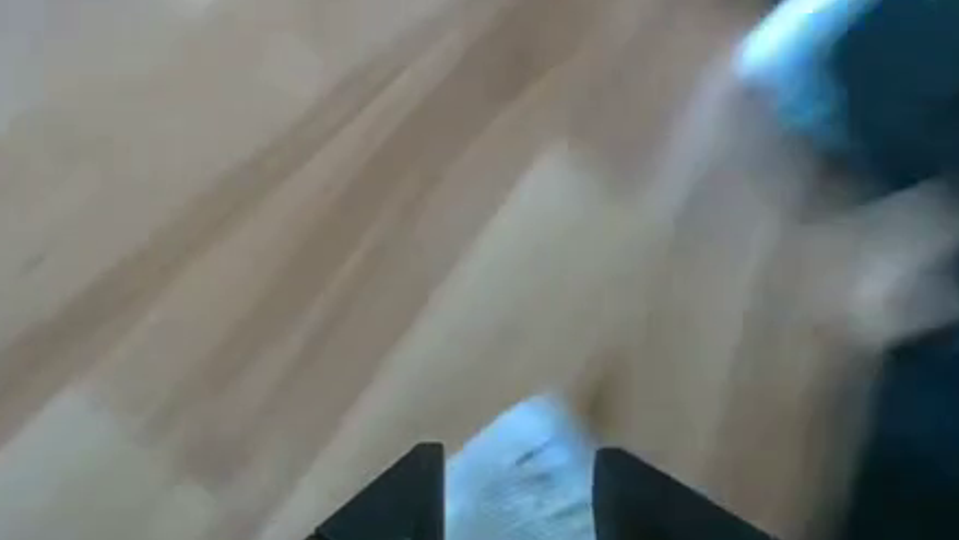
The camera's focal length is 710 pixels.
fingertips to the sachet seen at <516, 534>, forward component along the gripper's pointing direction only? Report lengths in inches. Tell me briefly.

Still 1.3 in.

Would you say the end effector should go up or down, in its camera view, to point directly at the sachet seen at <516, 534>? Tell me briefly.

Direction: down.

